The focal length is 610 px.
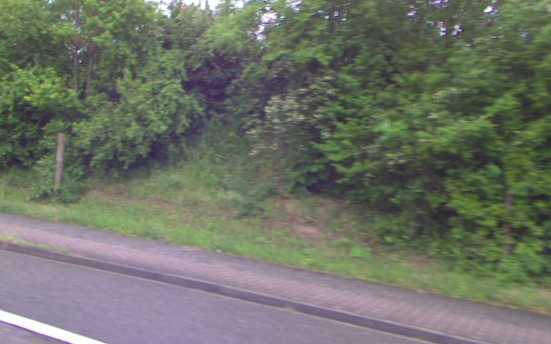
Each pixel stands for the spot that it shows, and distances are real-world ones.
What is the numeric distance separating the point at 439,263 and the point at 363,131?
9.61 ft

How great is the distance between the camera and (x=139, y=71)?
16994mm

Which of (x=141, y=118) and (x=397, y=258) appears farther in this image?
(x=141, y=118)

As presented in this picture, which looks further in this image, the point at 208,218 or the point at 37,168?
the point at 37,168

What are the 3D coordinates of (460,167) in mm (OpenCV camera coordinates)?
(3402, -69, 12059)

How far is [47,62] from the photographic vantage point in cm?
1742

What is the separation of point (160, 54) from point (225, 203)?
5.05 metres

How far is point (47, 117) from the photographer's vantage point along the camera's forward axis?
58.9 feet

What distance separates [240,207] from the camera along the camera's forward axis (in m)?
14.2

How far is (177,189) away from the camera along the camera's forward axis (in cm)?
1517

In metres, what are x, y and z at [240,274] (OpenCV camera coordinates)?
(-0.59, 1.60, 9.88)

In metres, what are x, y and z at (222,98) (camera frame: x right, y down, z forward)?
(-1.72, -2.28, 19.49)

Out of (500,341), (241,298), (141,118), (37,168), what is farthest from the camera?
(37,168)

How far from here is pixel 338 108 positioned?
13011 millimetres

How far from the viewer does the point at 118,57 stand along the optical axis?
16.4 metres

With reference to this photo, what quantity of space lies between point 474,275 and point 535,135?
2.50 metres

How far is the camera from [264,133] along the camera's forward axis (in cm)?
1654

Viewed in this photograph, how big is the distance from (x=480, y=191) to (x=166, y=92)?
8220 mm

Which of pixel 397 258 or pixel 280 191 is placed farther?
pixel 280 191

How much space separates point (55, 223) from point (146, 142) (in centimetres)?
310

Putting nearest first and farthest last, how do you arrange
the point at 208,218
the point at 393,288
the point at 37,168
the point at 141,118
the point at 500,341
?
the point at 500,341, the point at 393,288, the point at 208,218, the point at 141,118, the point at 37,168

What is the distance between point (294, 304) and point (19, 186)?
11585 millimetres

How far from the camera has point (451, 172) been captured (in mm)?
11868
